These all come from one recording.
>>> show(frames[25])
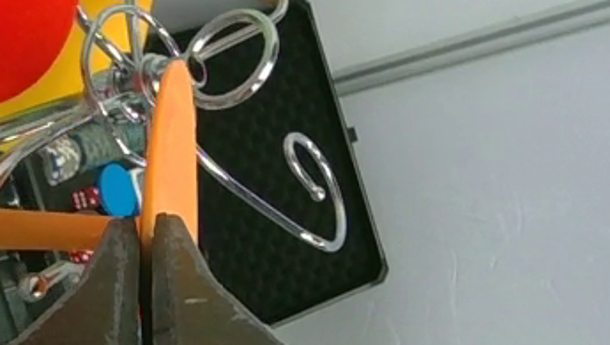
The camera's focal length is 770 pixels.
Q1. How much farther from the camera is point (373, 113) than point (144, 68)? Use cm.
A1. 80.5 cm

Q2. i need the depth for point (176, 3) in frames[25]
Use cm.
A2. 82.7 cm

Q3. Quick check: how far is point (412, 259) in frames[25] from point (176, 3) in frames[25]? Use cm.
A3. 42.6 cm

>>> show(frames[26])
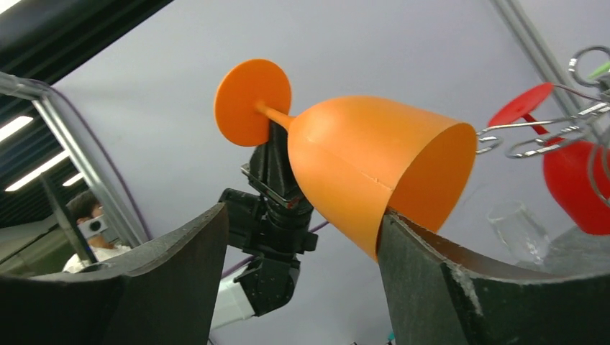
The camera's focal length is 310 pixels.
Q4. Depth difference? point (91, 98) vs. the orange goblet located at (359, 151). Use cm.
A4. 60.7 cm

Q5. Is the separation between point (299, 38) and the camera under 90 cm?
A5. yep

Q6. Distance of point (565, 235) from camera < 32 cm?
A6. nope

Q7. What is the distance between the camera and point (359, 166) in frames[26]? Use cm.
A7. 13.7 cm

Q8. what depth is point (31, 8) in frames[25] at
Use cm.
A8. 17.0 cm

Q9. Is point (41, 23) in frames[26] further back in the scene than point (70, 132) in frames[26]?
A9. yep

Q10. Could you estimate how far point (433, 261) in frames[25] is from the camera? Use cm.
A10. 97.0 cm

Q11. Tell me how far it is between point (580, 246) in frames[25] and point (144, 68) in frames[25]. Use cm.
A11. 76.1 cm

